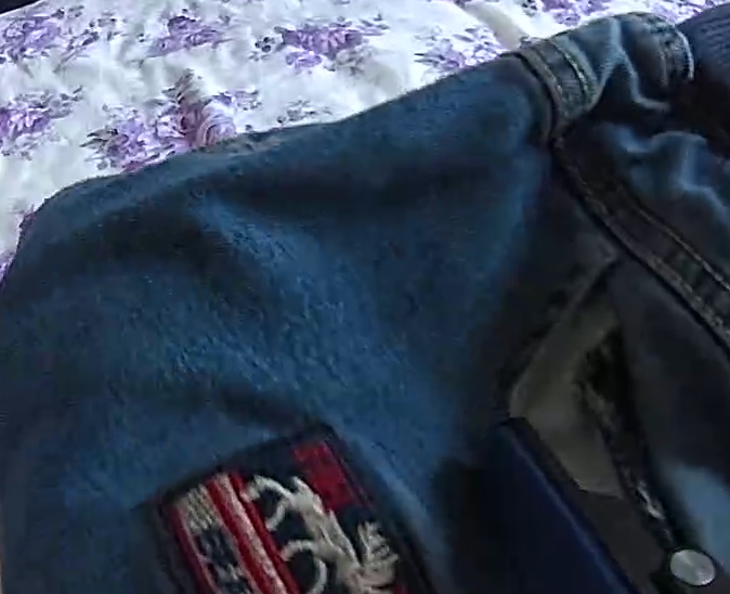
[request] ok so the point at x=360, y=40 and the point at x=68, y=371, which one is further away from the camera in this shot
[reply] point at x=360, y=40
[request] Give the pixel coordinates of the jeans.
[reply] x=326, y=399
